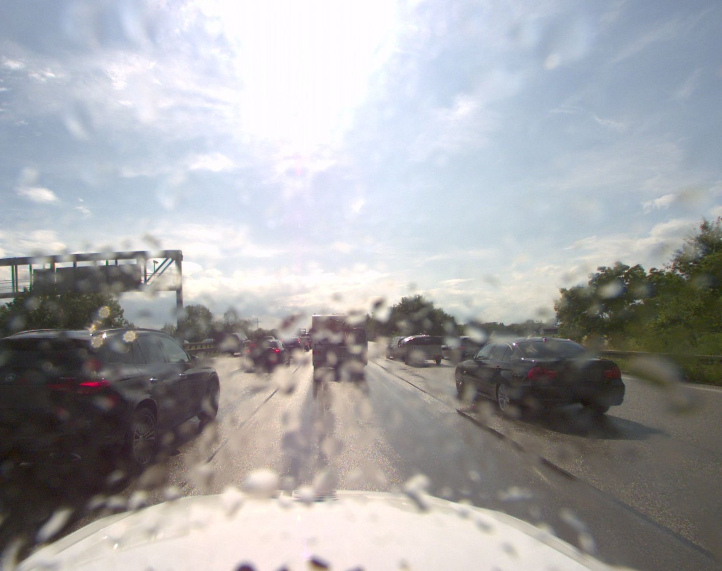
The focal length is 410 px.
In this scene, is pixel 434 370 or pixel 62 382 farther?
pixel 434 370

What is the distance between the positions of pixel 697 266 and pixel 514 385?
17.8m

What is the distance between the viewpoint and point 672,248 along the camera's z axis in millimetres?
22037

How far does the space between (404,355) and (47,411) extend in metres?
21.2

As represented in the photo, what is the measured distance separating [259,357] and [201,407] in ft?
36.9

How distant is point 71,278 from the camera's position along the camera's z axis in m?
29.1

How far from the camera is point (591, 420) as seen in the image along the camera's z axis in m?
7.41

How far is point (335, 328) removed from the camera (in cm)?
1591

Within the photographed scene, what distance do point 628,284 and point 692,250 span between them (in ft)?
43.3

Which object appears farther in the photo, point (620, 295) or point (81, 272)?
point (620, 295)

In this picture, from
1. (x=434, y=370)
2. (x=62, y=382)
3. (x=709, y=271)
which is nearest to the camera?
(x=62, y=382)

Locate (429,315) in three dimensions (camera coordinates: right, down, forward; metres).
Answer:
(11.60, 5.64, 78.44)

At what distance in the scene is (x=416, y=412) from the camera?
811 cm

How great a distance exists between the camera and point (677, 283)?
26.2 m

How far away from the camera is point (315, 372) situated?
17.1 meters

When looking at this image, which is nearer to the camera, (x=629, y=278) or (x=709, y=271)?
(x=709, y=271)

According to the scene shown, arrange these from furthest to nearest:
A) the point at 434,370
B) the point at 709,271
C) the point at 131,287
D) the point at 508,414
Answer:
the point at 131,287, the point at 709,271, the point at 434,370, the point at 508,414

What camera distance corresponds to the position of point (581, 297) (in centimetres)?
3289

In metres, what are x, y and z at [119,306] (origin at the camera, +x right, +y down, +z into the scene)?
(-35.16, 2.88, 55.14)

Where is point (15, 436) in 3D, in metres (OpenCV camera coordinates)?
(-3.07, 1.30, 3.12)

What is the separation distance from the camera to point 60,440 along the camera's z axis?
122 inches

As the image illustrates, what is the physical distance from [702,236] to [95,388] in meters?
24.5

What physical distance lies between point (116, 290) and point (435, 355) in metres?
22.7
